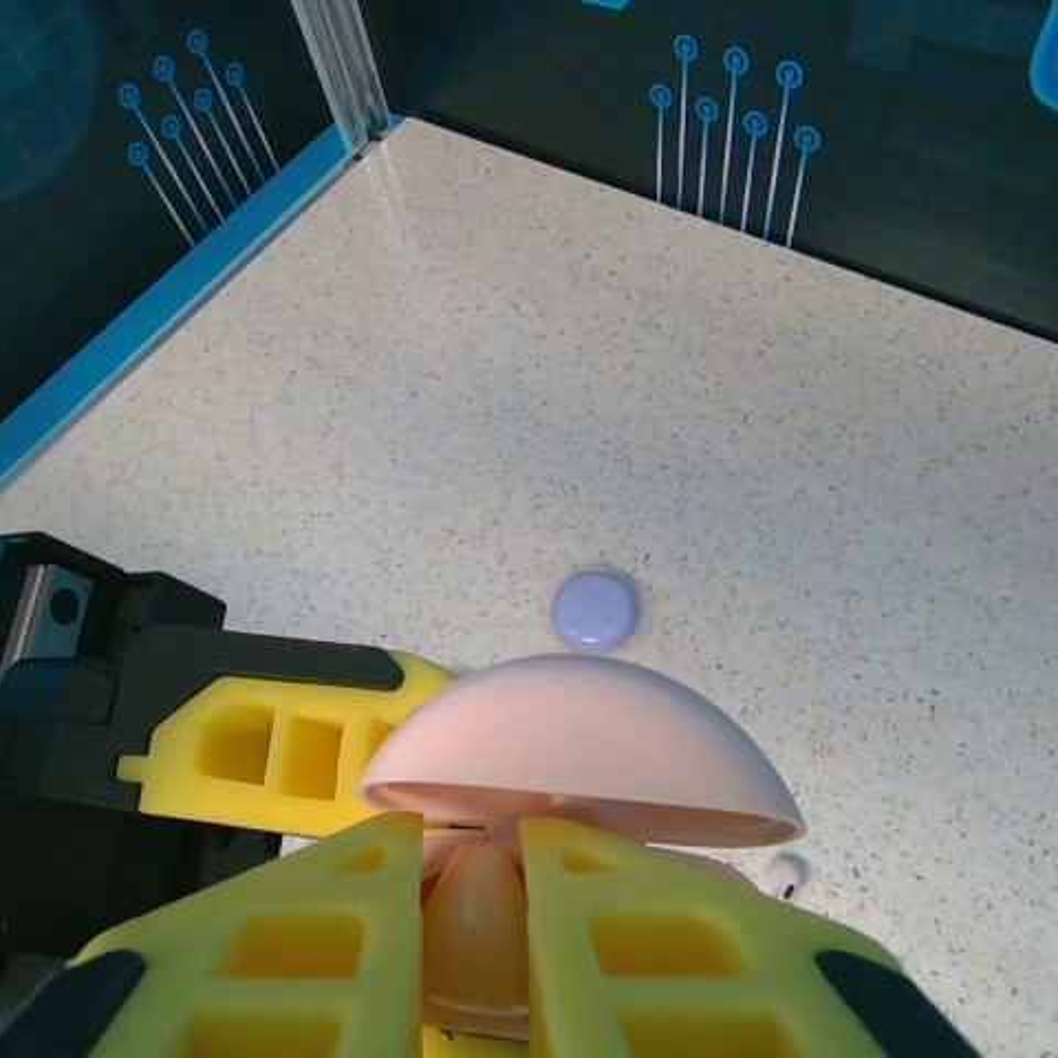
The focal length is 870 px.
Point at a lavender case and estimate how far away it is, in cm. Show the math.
Position in the image: (594, 609)
Edge pixels: (552, 611), (640, 611)
Apparent size = 640 - 552 = 88 px
True size: about 5.0 cm
Distance from the camera = focal length * true size / apparent size = 870 * 5.0 / 88 = 49.4 cm
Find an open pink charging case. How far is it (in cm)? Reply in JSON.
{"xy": [571, 752], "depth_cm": 8.9}
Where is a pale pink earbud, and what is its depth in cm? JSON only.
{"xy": [470, 924], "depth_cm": 8.4}
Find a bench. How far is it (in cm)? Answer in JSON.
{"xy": [988, 508], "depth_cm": 49.7}
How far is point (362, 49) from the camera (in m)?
0.767
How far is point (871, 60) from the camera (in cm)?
49.3
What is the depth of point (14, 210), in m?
0.638
